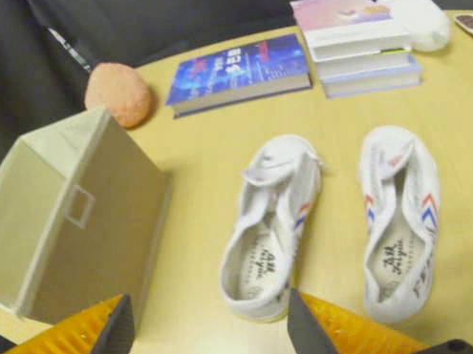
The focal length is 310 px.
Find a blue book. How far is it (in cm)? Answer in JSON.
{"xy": [251, 71], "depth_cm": 50.1}
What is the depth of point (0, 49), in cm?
61.7
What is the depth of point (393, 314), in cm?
18.6
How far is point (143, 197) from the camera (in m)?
0.388
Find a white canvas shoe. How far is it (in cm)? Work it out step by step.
Pixel: (281, 176)
Endpoints: (237, 217), (300, 234)
Size in pixels = sqrt((300 - 237)^2 + (234 - 217)^2) = 65 px
True size ≈ 5.8 cm
Distance = focal length * true size / size in pixels = 310 * 5.8 / 65 = 27.7 cm
